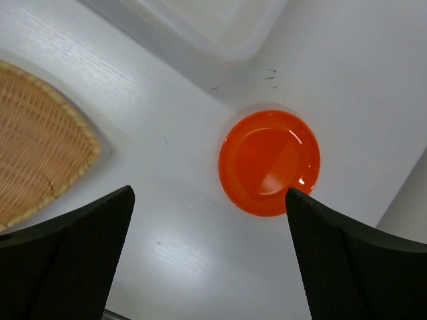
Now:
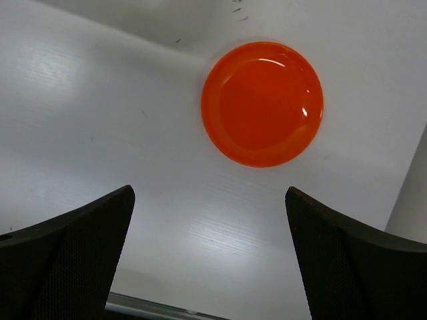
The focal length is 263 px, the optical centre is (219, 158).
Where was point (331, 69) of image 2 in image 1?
[331, 146]
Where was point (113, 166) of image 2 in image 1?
[124, 184]
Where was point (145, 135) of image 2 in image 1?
[162, 163]
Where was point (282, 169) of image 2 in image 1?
[272, 220]
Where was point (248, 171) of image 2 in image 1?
[243, 215]
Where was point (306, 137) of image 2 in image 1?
hidden
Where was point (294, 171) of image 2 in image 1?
[281, 224]
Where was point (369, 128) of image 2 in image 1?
[348, 202]
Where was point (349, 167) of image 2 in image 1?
hidden
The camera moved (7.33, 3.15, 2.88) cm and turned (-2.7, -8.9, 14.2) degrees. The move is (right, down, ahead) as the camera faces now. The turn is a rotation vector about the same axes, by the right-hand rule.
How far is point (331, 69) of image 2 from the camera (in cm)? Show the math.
Match in image 1: (331, 146)
Lens distortion: small
With the camera's turn undone = (331, 146) rotated by (2.7, 8.9, -14.2) degrees = (375, 97)
Shift in x = 375 - 331 = 44 px
Pixels from centre = 375 - 219 = 156 px
Depth = (focal length * move right - pixels from centre * move ahead) / shift = (263 * 7.33 - 156 * 2.88) / 44 = (1927.79 - 449.28) / 44 = 1478.51 / 44 = 33.6 cm
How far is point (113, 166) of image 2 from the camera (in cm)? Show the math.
Match in image 1: (124, 184)
Lens distortion: small
With the camera's turn undone = (124, 184) rotated by (2.7, 8.9, -14.2) degrees = (175, 187)
Shift in x = 175 - 113 = 62 px
Pixels from centre = 175 - 219 = -44 px
Depth = (focal length * move right - pixels from centre * move ahead) / shift = (263 * 7.33 - (-44) * 2.88) / 62 = (1927.79 - (-126.72)) / 62 = 2054.51 / 62 = 33.1 cm
